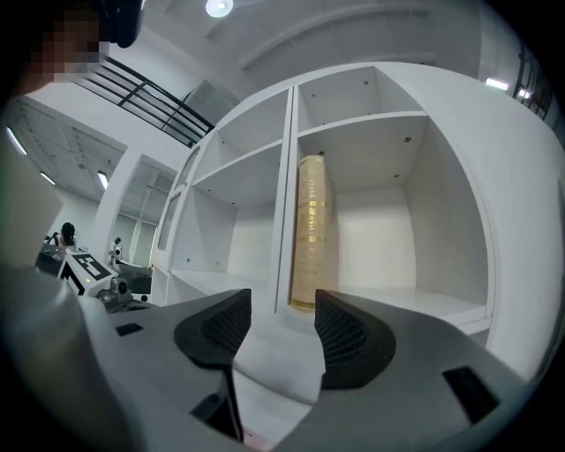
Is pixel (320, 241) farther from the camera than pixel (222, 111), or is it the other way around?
pixel (222, 111)
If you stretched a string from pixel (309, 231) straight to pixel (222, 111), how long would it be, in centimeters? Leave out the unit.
416.9
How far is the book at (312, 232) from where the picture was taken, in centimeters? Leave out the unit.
17.0
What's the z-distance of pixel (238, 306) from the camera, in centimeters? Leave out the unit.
7.6
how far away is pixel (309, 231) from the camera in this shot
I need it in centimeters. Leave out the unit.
17.1
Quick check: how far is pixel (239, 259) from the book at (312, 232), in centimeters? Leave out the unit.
45.5
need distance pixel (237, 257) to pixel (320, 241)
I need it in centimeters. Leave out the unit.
46.9
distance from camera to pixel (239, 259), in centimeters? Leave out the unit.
54.4
